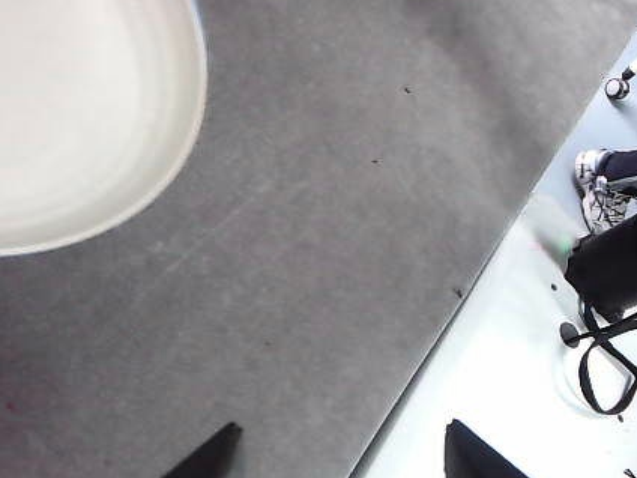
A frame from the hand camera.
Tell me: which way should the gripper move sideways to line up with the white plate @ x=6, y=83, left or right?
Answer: left
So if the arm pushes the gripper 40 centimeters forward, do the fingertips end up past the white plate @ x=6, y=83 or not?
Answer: yes
